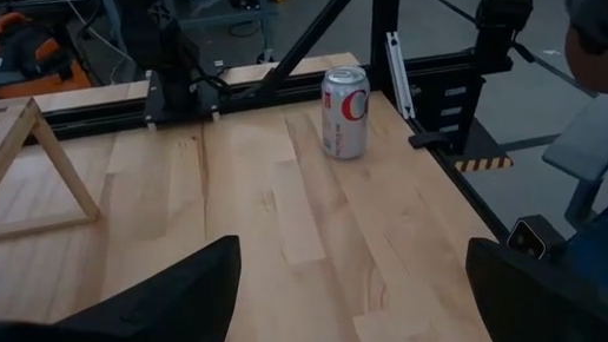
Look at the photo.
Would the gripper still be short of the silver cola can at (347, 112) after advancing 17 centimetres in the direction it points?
Yes
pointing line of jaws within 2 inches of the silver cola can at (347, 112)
Yes
